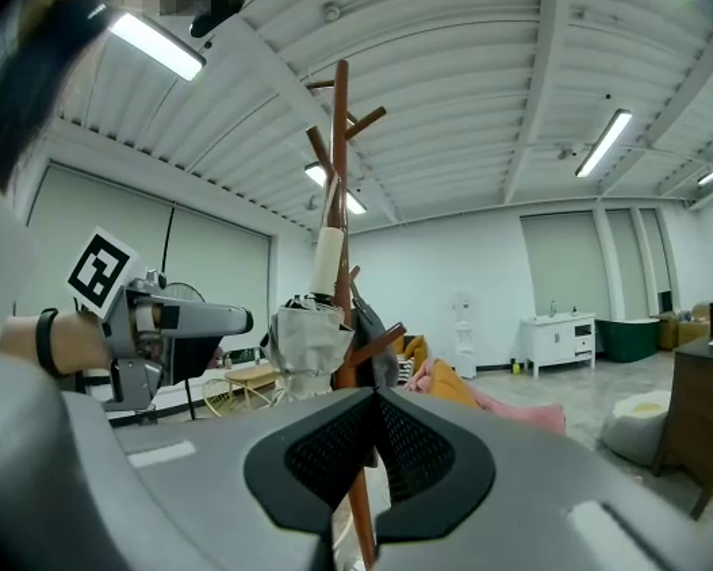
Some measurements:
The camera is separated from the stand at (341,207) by 0.311 metres.
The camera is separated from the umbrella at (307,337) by 0.215 metres.
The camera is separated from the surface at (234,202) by 2.800 metres.
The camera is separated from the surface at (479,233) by 2.904 metres.
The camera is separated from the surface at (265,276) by 3.575 metres.
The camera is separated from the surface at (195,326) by 0.155 metres.
